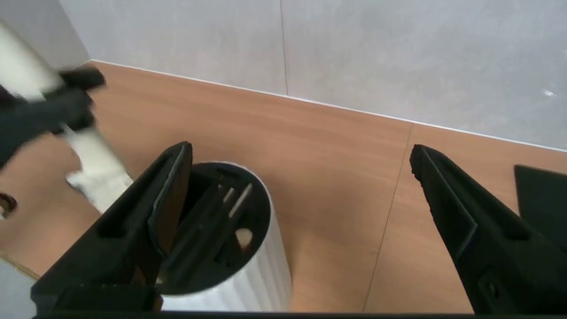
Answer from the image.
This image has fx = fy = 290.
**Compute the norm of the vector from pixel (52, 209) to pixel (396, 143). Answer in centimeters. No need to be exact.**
69

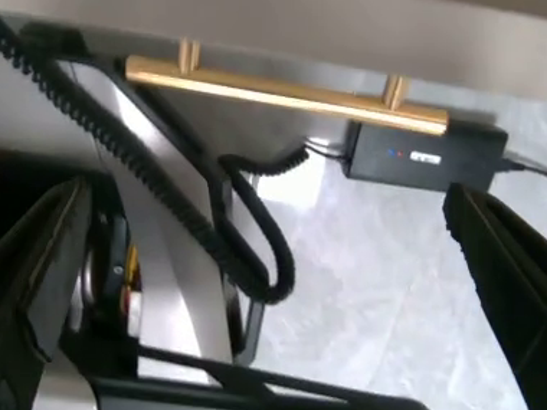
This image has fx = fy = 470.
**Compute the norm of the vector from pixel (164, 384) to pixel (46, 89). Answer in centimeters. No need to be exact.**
25

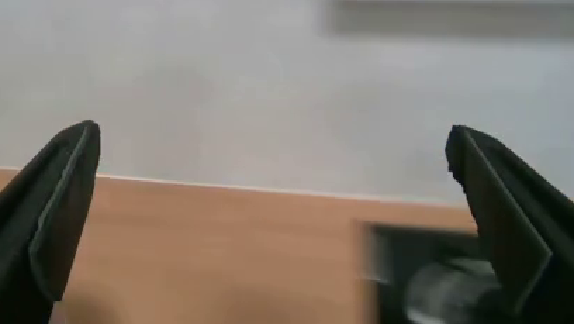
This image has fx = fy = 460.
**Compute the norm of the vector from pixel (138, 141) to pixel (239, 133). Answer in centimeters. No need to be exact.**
19

